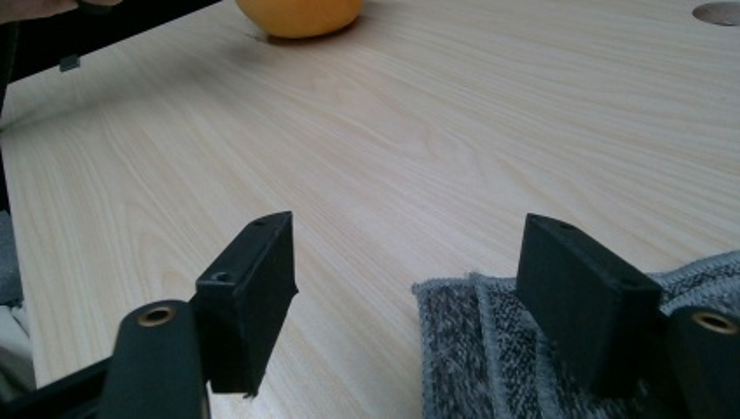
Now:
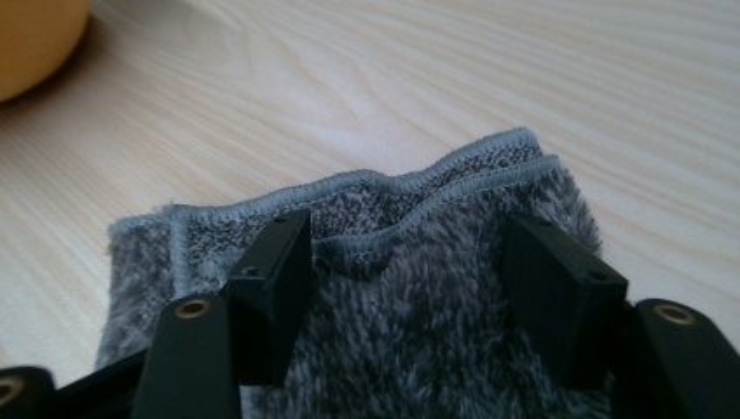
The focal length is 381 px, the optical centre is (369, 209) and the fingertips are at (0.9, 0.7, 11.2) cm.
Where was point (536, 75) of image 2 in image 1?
out of view
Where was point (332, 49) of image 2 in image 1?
[550, 172]
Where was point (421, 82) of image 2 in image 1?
[635, 204]
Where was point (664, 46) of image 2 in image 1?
out of view
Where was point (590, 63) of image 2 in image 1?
out of view
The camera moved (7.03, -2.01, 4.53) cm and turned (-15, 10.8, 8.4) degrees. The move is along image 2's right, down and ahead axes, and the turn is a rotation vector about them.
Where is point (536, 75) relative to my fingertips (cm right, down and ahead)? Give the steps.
Match in image 1: out of view, so can't triangulate
Depth by eye ≈ 15.1 cm
Right of the camera = (x − centre x) × depth ÷ focal length = (536 − 369) × 15.1 ÷ 381 = 6.6 cm
Down from the camera = (y − centre y) × depth ÷ focal length = (75 − 209) × 15.1 ÷ 381 = -5.3 cm
From the fingertips = (right, down, depth) − fingertips = (6.6, -5.3, 15.1) − (0.9, 0.7, 11.2) = (5.7, -6.0, 3.9) cm
Would the fingertips close on that exact spot? no
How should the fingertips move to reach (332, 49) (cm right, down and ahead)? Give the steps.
Match in image 1: (550, 172)
Lens distortion: small
With the camera's turn undone = (550, 172) rotated by (15, -10.8, -8.4) degrees = (463, 51)
Disparity in x = 463 − 332 = 131 px
Pixels from centre = 463 − 369 = 94 px
Depth = (focal length × move right − pixels from centre × move ahead) ÷ disparity = (381 × 7.03 − 94 × 4.53) ÷ 131 = (2678.43 − 425.82) ÷ 131 = 2252.61 ÷ 131 = 17.2 cm
Right of the camera = (x − centre x) × depth ÷ focal length = (332 − 369) × 17.2 ÷ 381 = -1.7 cm
Down from the camera = (y − centre y) × depth ÷ focal length = (49 − 209) × 17.2 ÷ 381 = -7.2 cm
From the fingertips = (right, down, depth) − fingertips = (-1.7, -7.2, 17.2) − (0.9, 0.7, 11.2) = (-2.6, -7.9, 6.0) cm
Would the fingertips close on that exact spot? no
